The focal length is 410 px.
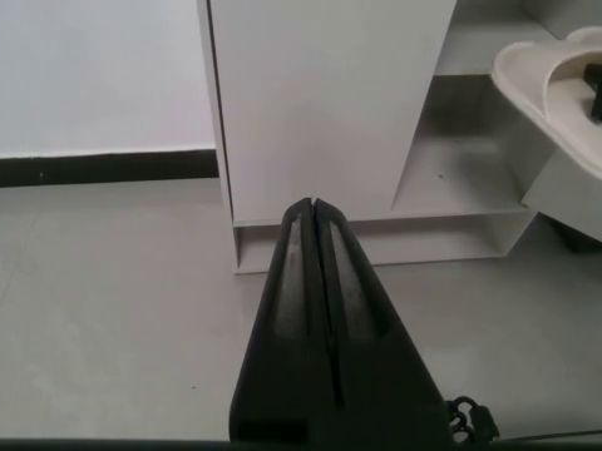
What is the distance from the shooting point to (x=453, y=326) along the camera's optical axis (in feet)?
2.07

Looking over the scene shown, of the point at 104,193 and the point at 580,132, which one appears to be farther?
the point at 104,193

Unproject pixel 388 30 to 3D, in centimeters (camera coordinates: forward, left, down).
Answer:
(38.7, -8.0, -18.2)

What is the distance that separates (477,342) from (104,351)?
0.54 metres

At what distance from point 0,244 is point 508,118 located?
0.84 metres

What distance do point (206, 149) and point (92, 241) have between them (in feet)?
0.82

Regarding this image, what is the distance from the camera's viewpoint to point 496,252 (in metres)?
0.71

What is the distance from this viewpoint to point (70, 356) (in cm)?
55.2

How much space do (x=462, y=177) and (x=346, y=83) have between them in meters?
0.30

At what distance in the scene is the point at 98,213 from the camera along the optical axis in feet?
2.31

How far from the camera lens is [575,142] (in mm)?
331

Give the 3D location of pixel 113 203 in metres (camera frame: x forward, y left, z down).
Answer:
(0.717, 0.339, -0.039)

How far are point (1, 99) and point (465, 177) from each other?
73.5 centimetres

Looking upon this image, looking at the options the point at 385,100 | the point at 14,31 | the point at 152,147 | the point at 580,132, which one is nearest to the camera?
the point at 580,132

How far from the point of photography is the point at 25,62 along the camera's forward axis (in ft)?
1.92

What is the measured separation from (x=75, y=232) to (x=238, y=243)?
284 millimetres

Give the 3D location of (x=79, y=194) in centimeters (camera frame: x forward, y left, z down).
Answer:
(72.3, 40.6, -5.6)

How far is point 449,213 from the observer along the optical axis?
1.989 feet

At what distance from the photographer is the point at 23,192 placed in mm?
715

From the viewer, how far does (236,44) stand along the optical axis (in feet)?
1.22

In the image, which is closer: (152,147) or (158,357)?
(158,357)

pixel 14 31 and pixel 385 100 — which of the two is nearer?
pixel 385 100

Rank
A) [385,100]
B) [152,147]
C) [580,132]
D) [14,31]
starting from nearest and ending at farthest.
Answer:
[580,132] < [385,100] < [14,31] < [152,147]
